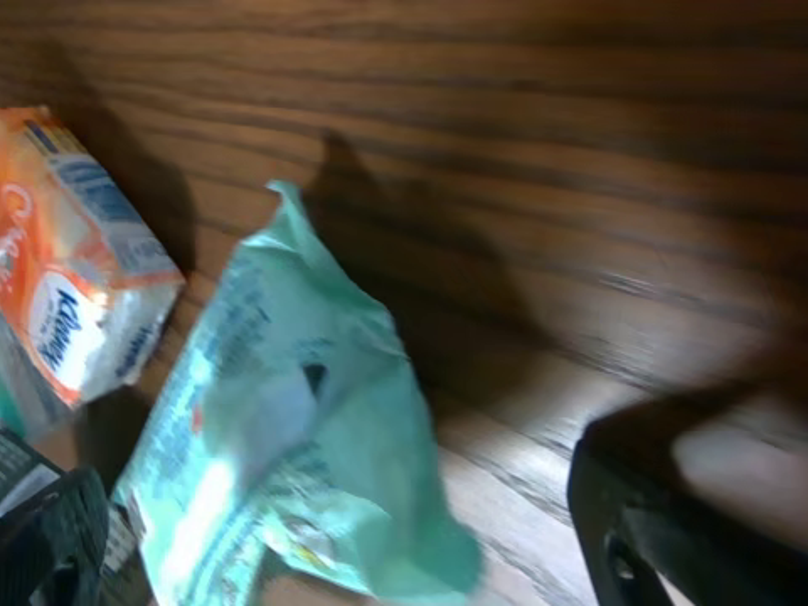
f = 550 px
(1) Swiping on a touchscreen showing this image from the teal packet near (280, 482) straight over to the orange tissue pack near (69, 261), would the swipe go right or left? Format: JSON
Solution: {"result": "left"}
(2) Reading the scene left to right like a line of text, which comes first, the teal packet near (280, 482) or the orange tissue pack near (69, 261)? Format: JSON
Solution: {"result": "the orange tissue pack"}
